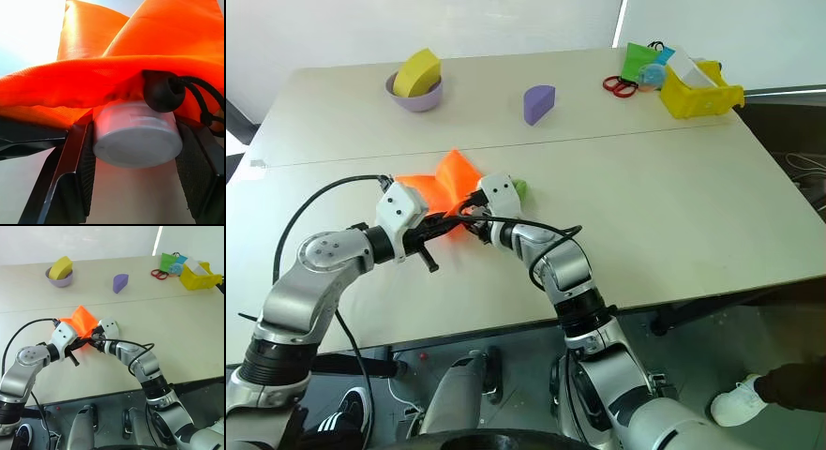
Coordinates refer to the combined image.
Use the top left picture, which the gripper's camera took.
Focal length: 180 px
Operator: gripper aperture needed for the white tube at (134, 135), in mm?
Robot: 34 millimeters
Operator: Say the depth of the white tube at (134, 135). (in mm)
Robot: 71 millimeters
